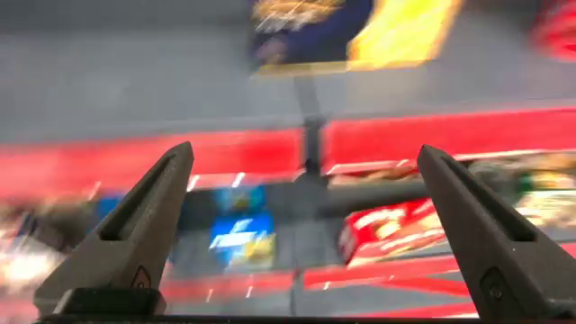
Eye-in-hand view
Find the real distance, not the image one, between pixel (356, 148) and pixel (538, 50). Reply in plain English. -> approx 211 millimeters
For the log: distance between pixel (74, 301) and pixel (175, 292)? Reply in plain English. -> Roughly 557 millimeters in a straight line.
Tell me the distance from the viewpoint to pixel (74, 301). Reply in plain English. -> About 59 millimeters.
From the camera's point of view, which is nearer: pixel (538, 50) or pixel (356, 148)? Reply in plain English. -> Pixel (356, 148).
